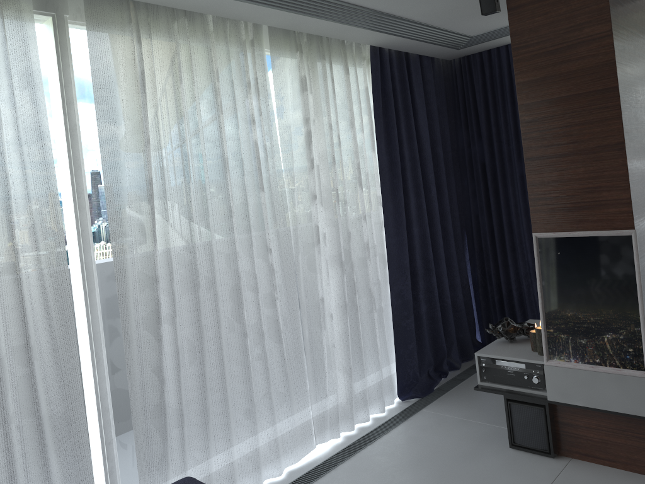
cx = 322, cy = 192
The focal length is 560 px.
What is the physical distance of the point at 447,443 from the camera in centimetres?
327

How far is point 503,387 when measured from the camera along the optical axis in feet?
10.4

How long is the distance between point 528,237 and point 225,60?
282 centimetres

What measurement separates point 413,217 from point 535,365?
147 cm

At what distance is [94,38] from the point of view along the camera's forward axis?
8.31 feet

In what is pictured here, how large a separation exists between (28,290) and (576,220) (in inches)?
102

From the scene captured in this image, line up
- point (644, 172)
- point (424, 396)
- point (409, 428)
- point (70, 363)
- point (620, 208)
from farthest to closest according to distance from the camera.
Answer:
point (424, 396) → point (409, 428) → point (644, 172) → point (620, 208) → point (70, 363)

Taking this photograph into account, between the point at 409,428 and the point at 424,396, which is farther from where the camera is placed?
the point at 424,396

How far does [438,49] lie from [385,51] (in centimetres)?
48

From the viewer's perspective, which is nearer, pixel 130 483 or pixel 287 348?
pixel 130 483

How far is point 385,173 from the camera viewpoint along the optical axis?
13.2 feet

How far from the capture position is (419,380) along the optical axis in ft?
13.5

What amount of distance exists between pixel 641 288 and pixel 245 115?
2193 millimetres

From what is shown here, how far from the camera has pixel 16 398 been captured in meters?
2.24

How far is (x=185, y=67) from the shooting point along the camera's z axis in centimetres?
289

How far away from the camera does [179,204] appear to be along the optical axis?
279cm

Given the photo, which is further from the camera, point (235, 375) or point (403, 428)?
point (403, 428)

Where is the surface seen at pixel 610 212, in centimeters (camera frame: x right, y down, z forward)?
(141, 10, 273)

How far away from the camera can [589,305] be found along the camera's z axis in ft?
9.21

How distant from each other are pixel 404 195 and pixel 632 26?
6.10ft

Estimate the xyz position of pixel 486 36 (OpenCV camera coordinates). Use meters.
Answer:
(1.20, -1.14, 4.06)

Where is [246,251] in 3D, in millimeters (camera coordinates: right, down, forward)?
(-420, 325, 3078)

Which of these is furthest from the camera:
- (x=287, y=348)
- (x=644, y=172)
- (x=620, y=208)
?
(x=287, y=348)
